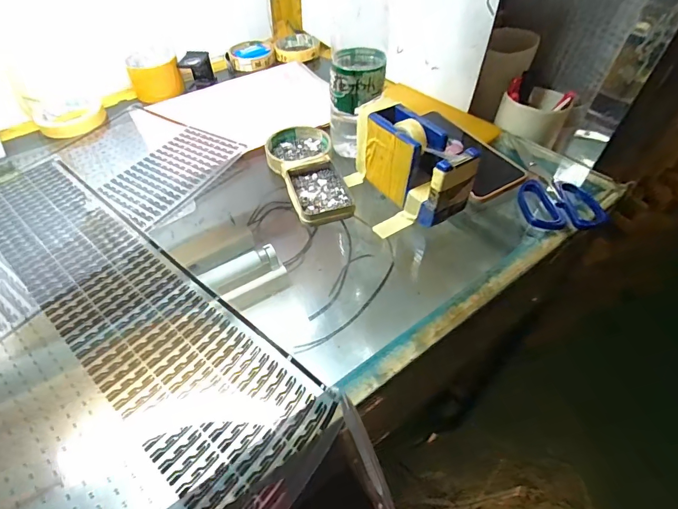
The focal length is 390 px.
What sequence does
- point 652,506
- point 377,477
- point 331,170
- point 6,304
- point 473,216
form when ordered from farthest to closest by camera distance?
point 652,506 > point 473,216 > point 331,170 > point 6,304 > point 377,477

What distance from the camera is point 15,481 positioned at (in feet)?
0.80

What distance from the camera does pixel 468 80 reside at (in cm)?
53.6

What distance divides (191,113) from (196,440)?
19.69 inches

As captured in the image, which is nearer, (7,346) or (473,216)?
(7,346)

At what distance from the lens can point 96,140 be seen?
20.82 inches

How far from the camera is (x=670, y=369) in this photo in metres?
0.97

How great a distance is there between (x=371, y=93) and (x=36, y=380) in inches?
16.59

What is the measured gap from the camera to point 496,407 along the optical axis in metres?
1.08

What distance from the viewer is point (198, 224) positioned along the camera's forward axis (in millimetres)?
657

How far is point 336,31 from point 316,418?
677 millimetres

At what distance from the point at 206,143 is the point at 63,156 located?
202 millimetres

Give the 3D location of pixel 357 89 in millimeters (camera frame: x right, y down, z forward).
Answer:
(19, -181, 427)

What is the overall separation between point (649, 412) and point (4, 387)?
1.25 metres

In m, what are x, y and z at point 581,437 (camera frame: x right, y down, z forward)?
(0.584, 0.445, 1.002)

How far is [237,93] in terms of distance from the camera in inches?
25.07

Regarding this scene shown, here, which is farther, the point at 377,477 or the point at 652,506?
the point at 652,506

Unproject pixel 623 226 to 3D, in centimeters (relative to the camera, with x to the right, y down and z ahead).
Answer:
(63.1, -6.4, 92.8)

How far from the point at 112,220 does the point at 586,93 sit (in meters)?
0.60

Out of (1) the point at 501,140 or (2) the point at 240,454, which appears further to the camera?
(1) the point at 501,140

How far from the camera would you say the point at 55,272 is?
0.36 meters

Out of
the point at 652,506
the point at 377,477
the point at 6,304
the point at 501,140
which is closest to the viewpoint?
the point at 377,477

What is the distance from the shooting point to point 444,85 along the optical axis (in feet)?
1.87
